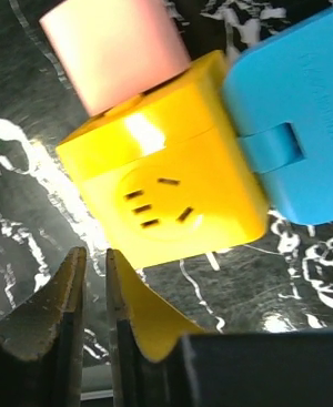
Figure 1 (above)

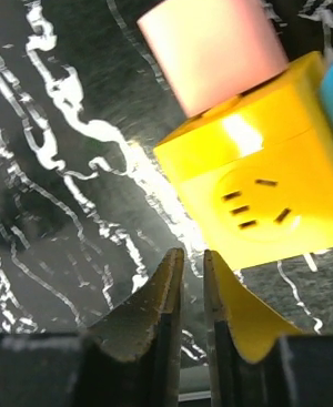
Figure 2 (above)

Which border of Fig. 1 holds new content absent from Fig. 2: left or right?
right
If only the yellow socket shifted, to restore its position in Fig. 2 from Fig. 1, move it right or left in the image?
right
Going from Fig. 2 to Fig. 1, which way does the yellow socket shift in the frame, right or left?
left
